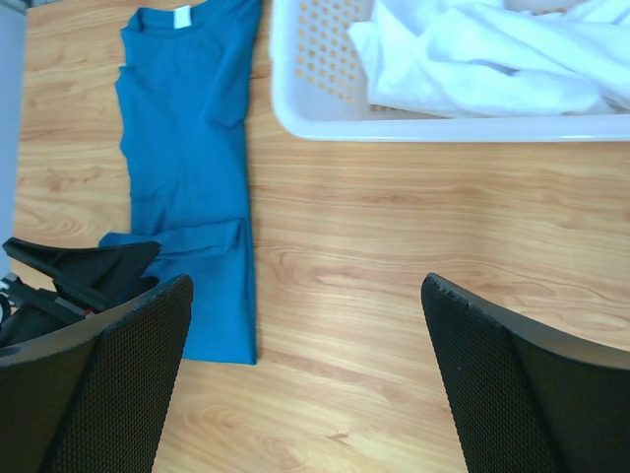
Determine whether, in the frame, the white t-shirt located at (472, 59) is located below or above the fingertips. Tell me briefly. The white t-shirt located at (472, 59) appears above the fingertips in the frame.
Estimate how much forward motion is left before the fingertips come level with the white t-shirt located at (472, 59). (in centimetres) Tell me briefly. 18.1 centimeters from the fingertips.
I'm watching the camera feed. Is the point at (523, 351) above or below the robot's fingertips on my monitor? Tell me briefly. The point at (523, 351) appears below the robot's fingertips in the picture.
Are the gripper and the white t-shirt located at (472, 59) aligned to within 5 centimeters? no
